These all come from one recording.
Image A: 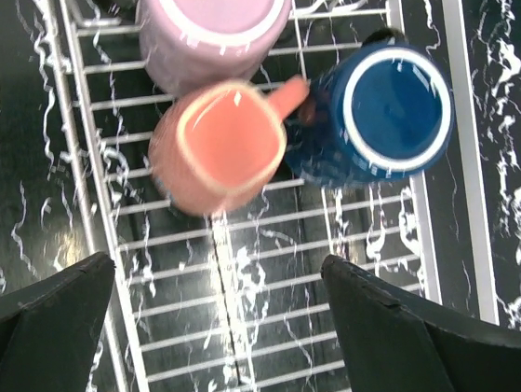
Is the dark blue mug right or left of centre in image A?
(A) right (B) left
(A)
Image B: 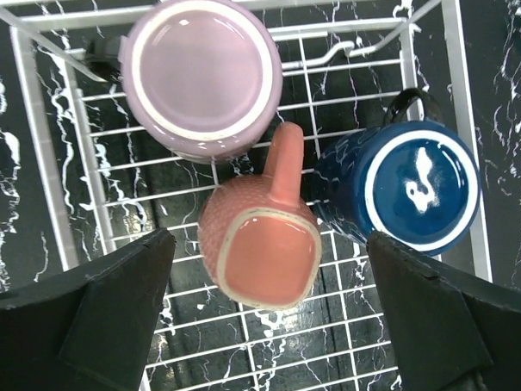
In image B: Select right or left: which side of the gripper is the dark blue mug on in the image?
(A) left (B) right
(B)
